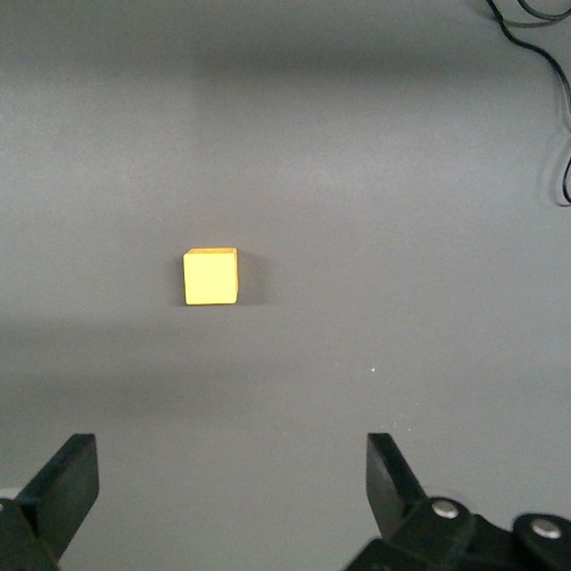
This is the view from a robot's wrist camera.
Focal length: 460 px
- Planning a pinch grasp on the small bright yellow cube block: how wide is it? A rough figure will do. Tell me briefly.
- Just about 0.05m.
